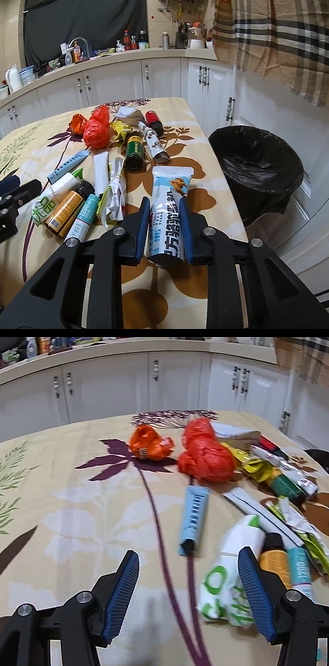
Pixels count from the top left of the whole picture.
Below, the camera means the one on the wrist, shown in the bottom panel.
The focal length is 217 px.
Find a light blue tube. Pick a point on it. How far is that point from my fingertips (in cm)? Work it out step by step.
Where the fingertips would meet: pixel (187, 556), depth ≈ 13.1 cm
Light blue tube: pixel (194, 514), depth ≈ 18.1 cm
Forward = object depth - fingertip depth = 18.1 - 13.1 = 5.0 cm
Right of the fingertips ≈ 0.5 cm
Down from the fingertips ≈ -2.3 cm
Total distance = √(forward² + right² + down²) = √(5.0² + 0.5² + (-2.3)²) = 5.5 cm
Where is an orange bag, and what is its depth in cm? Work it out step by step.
Pixel: (150, 442)
Edge pixels: (142, 459), (158, 433)
Apparent span = √((158 - 142)² + (459 - 433)²) = 31 px
Actual span ≈ 3.9 cm
Depth = focal length · actual span / apparent span = 217 · 3.9 / 31 = 27.3 cm
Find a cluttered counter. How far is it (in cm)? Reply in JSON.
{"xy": [103, 350], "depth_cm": 78.0}
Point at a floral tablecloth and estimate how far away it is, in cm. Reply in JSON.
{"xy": [26, 518], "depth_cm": 18.3}
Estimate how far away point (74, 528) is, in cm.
18.0
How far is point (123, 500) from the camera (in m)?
0.212
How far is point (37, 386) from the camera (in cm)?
75.5
